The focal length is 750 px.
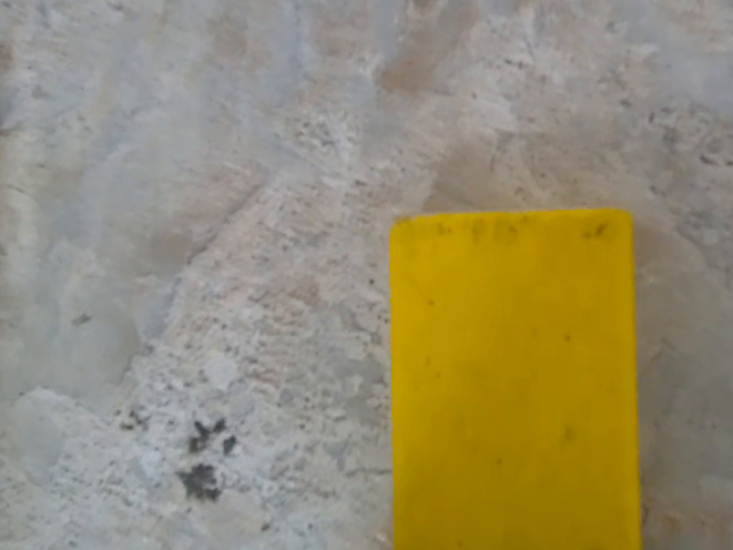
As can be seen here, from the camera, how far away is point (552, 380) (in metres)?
0.087

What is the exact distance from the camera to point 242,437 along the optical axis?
4.70 inches

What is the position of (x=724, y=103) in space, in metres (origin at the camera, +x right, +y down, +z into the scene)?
(0.050, -0.022, 0.095)

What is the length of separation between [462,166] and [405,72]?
0.016 m

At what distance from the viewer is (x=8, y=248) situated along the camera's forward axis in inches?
5.13

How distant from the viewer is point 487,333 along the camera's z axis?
89 mm

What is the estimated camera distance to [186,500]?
12.2 cm

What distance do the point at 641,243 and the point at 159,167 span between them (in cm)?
7.4

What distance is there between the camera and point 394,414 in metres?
0.093

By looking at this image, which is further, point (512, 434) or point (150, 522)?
point (150, 522)

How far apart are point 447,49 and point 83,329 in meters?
0.069

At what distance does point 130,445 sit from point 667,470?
0.079 meters

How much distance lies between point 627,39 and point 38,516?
111 millimetres

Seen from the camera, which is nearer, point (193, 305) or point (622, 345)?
point (622, 345)

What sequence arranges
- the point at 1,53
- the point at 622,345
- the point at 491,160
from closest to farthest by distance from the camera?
the point at 622,345
the point at 491,160
the point at 1,53

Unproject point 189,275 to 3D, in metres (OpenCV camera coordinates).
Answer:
(-0.025, -0.001, 0.121)

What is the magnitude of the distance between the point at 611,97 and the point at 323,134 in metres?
0.043

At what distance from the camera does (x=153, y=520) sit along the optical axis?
124 mm

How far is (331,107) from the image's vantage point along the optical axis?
0.371 ft

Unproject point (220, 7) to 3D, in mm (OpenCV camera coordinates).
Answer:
(-22, -39, 118)

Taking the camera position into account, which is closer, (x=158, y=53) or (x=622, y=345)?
(x=622, y=345)

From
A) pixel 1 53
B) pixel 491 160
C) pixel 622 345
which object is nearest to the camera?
pixel 622 345

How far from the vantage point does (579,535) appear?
87 mm
